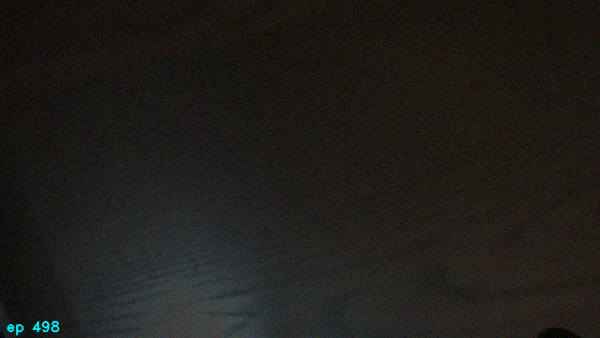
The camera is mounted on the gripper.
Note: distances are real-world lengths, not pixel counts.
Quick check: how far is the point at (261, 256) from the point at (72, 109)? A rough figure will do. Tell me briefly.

Approximately 152 mm.

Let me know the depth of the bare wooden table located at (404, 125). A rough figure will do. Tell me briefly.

Somewhere near 352 mm.

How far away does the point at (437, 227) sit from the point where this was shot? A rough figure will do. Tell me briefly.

It's about 369 mm away.

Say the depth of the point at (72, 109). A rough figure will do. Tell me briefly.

Estimated at 327 mm.

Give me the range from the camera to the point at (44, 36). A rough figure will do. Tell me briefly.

That's 317 mm.

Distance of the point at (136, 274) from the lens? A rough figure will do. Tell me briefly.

Maybe 355 mm.

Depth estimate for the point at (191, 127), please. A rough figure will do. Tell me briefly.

338 mm from the camera.

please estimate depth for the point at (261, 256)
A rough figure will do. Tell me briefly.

I'd say 361 mm.

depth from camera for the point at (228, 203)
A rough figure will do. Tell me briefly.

It's roughly 351 mm from the lens.

